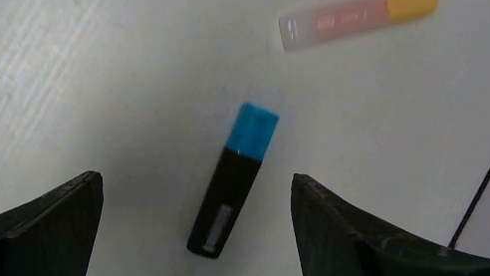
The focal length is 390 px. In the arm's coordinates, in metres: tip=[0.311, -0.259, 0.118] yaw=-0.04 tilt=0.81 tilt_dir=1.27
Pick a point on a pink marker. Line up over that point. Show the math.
Pink marker: pixel (310, 27)
Going straight down, the gripper lands at: (157, 147)
Error right in the picture ~ 0.101 m
Error up in the picture ~ 0.079 m
Picture right, in the arm's axes = (cos(yaw), sin(yaw)) = (cos(-0.04), sin(-0.04)) = (0.999, -0.040)
Picture up, in the arm's axes = (-sin(yaw), cos(yaw)) = (0.040, 0.999)
Move = error right * picture right + error up * picture up = 0.101 * (0.999, -0.040) + 0.079 * (0.040, 0.999) = (0.104, 0.075) m
Target = tip + move = (0.311, -0.259) + (0.104, 0.075) = (0.415, -0.184) m
Length of the move = sqrt(0.104**2 + 0.075**2) = 0.128 m
Lined up to begin with (within 0.02 m)? 0.128 >= 0.02, so no
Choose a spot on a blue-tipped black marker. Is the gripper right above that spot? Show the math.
Blue-tipped black marker: pixel (250, 137)
Going straight down, the gripper lands at: (157, 147)
Error right in the picture ~ 0.058 m
Error up in the picture ~ 0.007 m
Picture right, in the arm's axes = (cos(yaw), sin(yaw)) = (cos(-0.04), sin(-0.04)) = (0.999, -0.040)
Picture up, in the arm's axes = (-sin(yaw), cos(yaw)) = (0.040, 0.999)
Move = error right * picture right + error up * picture up = 0.058 * (0.999, -0.040) + 0.007 * (0.040, 0.999) = (0.058, 0.005) m
Target = tip + move = (0.311, -0.259) + (0.058, 0.005) = (0.369, -0.254) m
Length of the move = sqrt(0.058**2 + 0.005**2) = 0.058 m
Lined up (within 0.02 m)? 0.058 >= 0.02, so no
